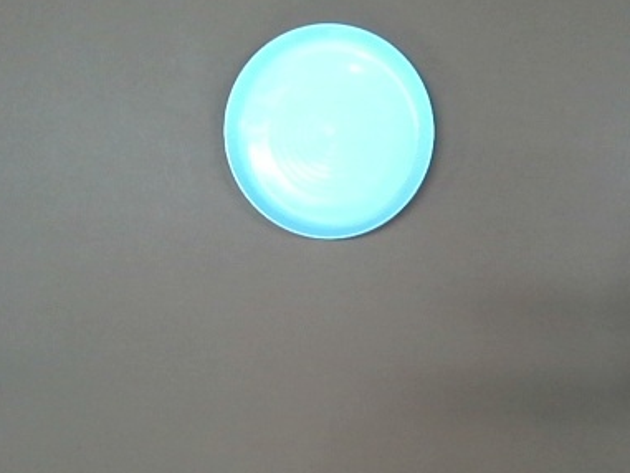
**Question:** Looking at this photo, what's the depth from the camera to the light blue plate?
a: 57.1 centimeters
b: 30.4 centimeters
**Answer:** a

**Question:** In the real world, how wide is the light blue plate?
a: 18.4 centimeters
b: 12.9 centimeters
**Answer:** a

